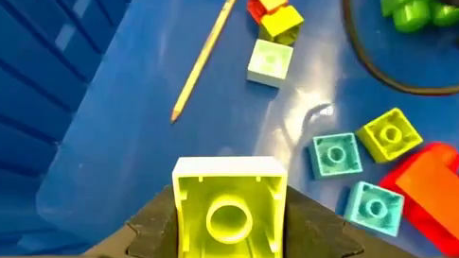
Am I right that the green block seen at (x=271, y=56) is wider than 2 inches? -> No.
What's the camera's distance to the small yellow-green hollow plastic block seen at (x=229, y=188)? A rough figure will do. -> Looks like 3 inches.
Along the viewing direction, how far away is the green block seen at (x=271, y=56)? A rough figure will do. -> 10 inches or so.
